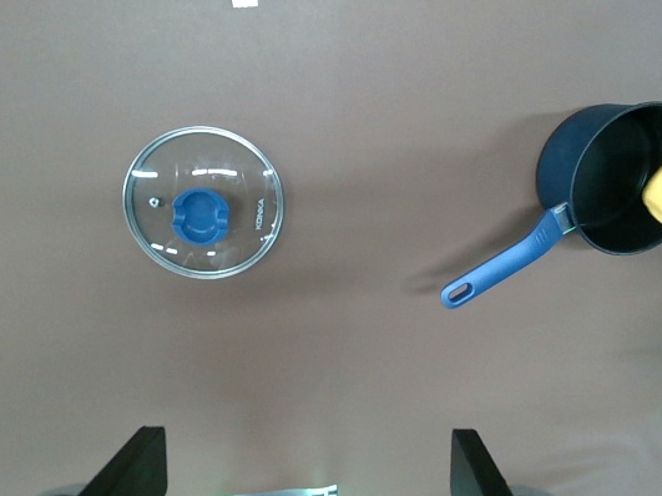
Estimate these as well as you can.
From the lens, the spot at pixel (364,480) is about 71.5 centimetres away.
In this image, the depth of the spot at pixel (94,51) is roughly 47.7 centimetres.
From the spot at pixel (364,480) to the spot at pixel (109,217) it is 51.5 centimetres.
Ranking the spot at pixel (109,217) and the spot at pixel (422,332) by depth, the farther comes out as the spot at pixel (422,332).
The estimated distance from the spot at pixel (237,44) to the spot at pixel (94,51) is 13.9 centimetres.
